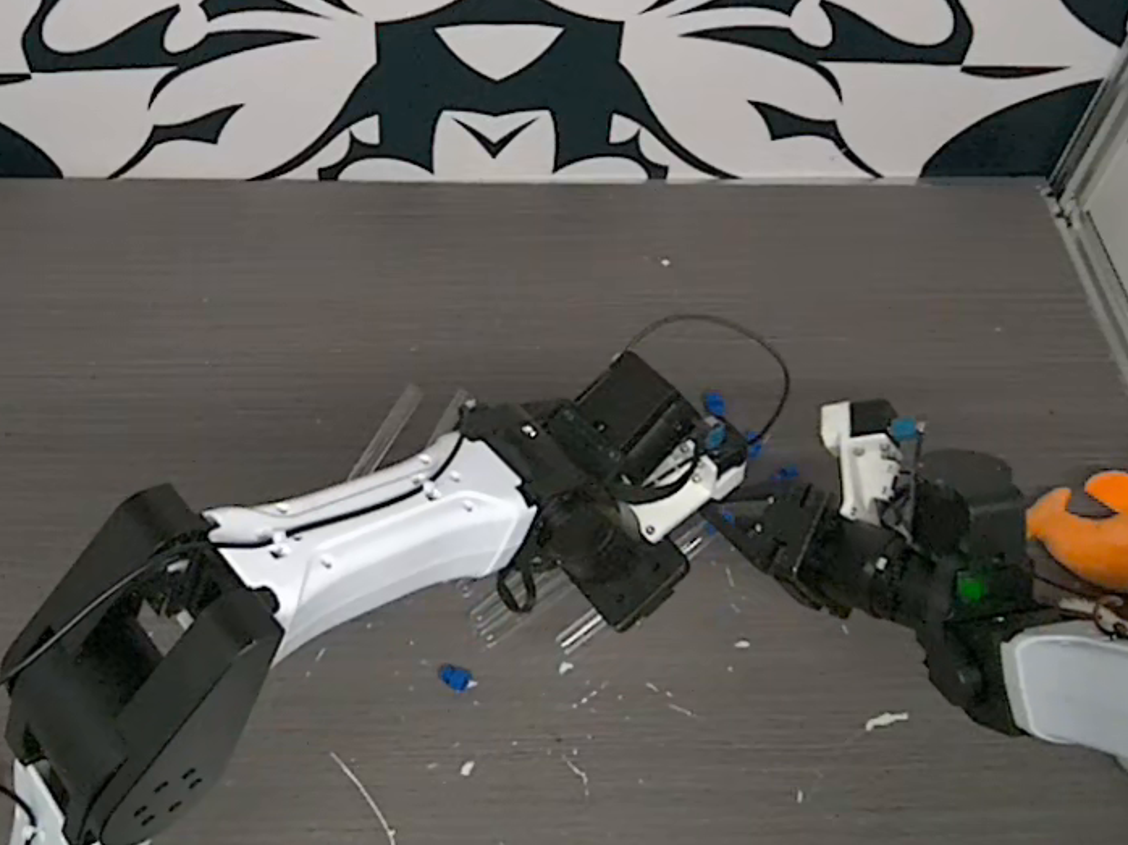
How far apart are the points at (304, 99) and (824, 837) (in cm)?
78.7
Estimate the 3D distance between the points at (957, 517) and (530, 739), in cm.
34.3
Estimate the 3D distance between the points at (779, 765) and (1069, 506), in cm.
33.1
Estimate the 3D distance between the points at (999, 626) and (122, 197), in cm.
91.0
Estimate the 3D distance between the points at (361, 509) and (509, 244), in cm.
69.8
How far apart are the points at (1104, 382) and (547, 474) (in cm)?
73.8
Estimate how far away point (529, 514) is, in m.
0.625
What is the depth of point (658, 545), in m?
0.794
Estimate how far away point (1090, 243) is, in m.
1.275
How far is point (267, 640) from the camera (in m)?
0.485
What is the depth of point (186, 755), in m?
0.495
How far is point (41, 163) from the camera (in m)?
1.270
